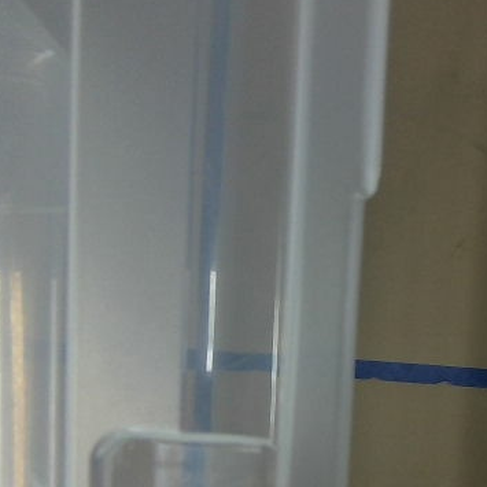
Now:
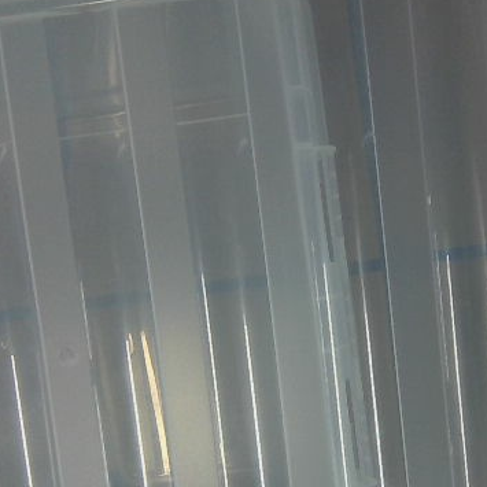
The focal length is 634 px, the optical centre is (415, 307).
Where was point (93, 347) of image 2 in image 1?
out of view
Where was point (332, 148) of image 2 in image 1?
out of view
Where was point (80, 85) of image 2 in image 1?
out of view
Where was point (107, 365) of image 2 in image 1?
out of view
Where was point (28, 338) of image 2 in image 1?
out of view
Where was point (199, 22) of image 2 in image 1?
out of view
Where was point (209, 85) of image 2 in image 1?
out of view
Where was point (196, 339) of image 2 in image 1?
out of view
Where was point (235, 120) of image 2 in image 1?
out of view
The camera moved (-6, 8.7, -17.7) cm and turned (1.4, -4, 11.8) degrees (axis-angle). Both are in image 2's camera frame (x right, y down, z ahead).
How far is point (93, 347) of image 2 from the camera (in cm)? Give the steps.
Match in image 1: out of view, so can't triangulate
Estimated depth ≈ 33.7 cm
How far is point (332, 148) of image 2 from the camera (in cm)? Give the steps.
Match in image 1: out of view, so can't triangulate
Estimated depth ≈ 32.4 cm
